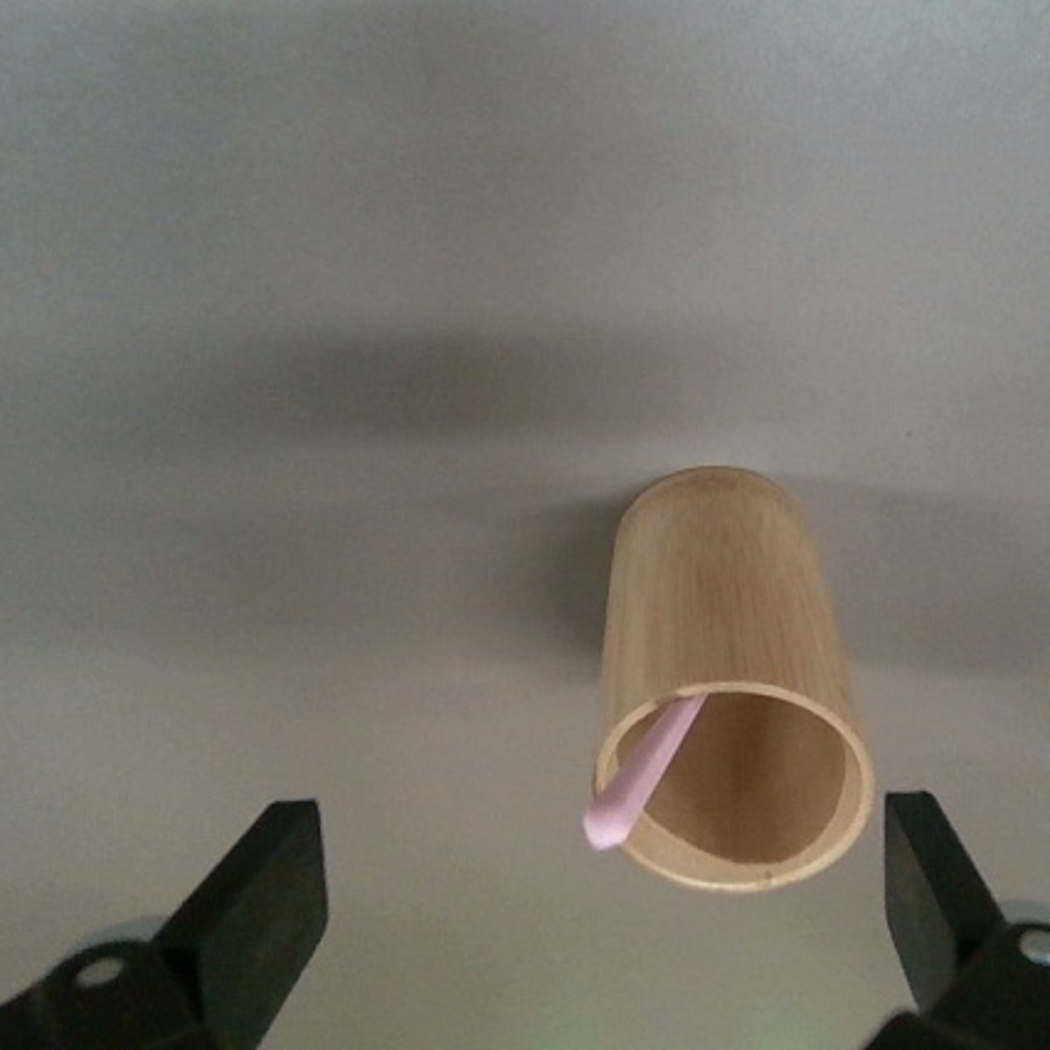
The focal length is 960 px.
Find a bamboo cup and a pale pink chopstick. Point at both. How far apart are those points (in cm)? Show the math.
Bamboo cup: at (718, 612), depth: about 28.1 cm
Pale pink chopstick: at (619, 804), depth: about 25.9 cm
Offset in the image plane: about 5.7 cm
Depth offset = 28.1 - 25.9 = 2.2 cm
Distance = sqrt(offset in the image plane^2 + depth offset^2) = sqrt(5.7^2 + 2.2^2) = 6.1 cm
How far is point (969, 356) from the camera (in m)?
0.339
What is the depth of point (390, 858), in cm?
46.0
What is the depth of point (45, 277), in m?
0.326
